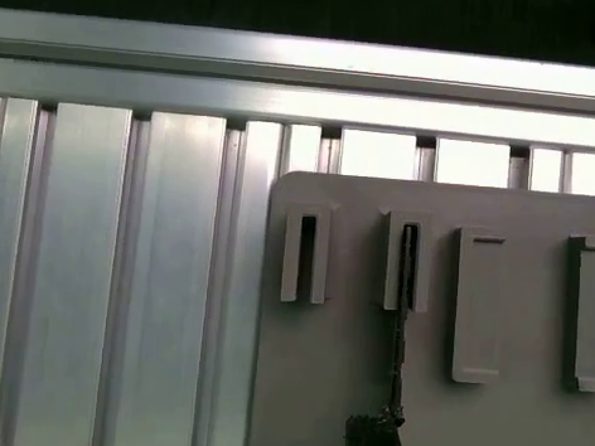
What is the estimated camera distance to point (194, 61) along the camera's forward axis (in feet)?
0.685

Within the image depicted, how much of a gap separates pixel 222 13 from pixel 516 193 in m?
0.939

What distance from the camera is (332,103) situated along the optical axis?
0.675 ft

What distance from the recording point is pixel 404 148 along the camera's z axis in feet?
0.666

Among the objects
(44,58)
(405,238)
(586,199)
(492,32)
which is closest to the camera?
(405,238)

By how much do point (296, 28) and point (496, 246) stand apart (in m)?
0.910

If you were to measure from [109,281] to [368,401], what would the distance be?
11.4cm

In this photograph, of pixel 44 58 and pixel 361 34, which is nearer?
pixel 44 58

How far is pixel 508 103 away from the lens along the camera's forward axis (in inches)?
8.03

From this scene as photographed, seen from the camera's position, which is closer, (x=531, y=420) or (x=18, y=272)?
(x=531, y=420)

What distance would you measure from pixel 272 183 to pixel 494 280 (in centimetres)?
9.5

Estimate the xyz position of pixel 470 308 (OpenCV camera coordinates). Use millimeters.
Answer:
(65, 32, 182)

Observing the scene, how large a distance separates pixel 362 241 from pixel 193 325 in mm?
76

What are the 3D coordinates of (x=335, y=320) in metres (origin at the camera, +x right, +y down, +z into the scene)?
(0.015, 0.038, 0.196)

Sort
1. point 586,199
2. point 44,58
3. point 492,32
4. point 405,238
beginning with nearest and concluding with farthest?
point 405,238 → point 586,199 → point 44,58 → point 492,32

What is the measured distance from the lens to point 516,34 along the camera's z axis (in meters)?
0.985

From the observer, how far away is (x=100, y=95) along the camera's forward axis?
211 mm

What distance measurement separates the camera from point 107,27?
0.211 metres

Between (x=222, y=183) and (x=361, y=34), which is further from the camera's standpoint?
(x=361, y=34)

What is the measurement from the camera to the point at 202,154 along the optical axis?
208 mm

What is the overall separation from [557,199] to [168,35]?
0.172 m

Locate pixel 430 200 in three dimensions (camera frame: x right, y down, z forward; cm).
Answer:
(5.3, -0.9, 19.6)

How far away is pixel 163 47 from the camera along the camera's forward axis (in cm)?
20.9
